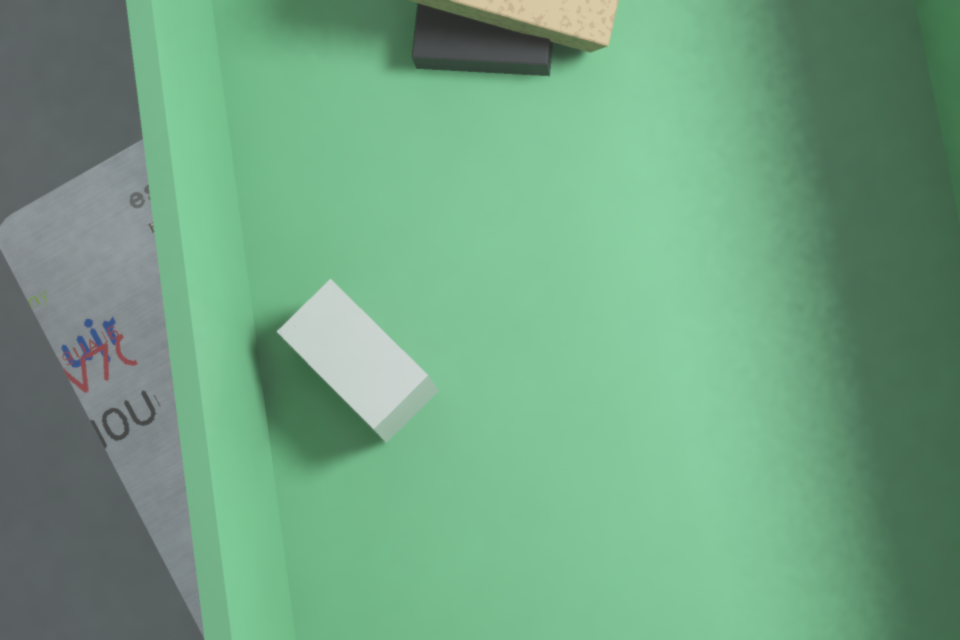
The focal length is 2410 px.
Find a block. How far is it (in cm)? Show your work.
Pixel: (358, 360)
Edge pixels: (303, 305), (413, 415)
Span in the image = sqrt((413 - 303)^2 + (415 - 305)^2) = 156 px
True span ≈ 8.1 cm
Depth = focal length * true span / span in the image = 2410 * 8.1 / 156 = 125.1 cm
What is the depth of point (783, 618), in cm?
122.3
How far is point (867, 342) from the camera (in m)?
1.249
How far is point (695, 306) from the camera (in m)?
1.263
